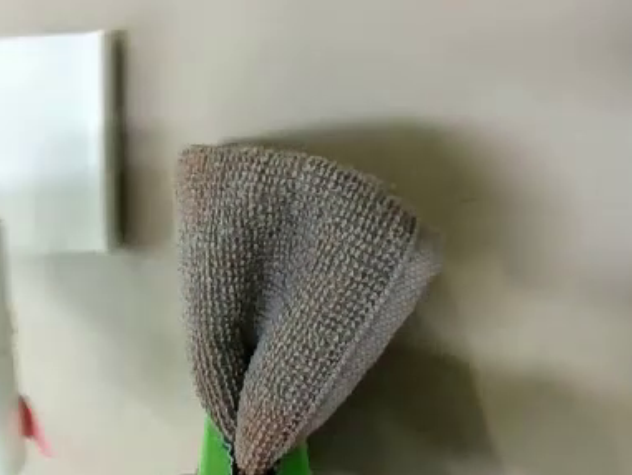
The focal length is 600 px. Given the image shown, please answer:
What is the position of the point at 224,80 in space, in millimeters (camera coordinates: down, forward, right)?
(-60, 226, -34)

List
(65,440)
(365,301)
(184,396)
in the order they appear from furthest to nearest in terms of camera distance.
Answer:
(65,440) > (184,396) > (365,301)

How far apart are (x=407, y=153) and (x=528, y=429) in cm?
9.0

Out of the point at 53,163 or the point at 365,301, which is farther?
the point at 53,163

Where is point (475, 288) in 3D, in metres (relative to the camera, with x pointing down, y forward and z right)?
(0.014, 0.174, 0.047)

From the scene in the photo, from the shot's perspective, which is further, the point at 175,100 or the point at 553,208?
the point at 175,100

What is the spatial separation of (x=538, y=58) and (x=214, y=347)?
111 millimetres

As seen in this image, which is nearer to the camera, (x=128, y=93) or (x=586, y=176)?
(x=586, y=176)

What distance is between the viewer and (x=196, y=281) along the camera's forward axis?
122mm

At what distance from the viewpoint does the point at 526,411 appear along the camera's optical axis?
168 mm

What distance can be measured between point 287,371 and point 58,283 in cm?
26.9

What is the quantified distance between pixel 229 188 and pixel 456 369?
10.1 cm

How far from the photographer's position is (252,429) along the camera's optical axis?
11.5 cm

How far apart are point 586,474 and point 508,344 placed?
0.152 feet

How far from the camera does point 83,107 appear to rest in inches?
10.10

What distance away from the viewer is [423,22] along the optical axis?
171 millimetres

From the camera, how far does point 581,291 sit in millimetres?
154

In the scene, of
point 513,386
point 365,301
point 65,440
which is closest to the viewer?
point 365,301

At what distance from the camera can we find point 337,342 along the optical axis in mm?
114

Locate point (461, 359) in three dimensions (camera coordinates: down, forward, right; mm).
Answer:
(37, 180, 45)

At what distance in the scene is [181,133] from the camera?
24.6 centimetres

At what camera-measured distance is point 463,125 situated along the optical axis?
169 millimetres

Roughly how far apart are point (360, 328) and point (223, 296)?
0.028m
